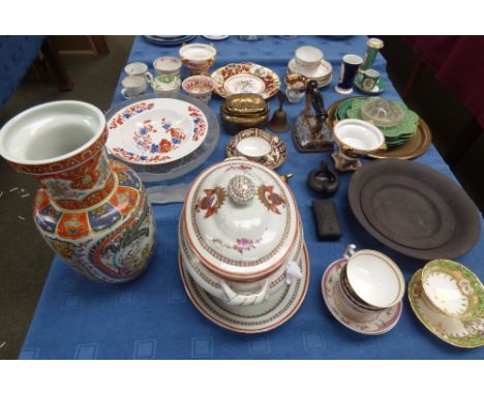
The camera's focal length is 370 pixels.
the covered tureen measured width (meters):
0.26
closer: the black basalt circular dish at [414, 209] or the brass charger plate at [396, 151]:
black basalt circular dish
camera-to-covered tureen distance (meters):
0.64
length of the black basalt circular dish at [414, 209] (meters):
0.33
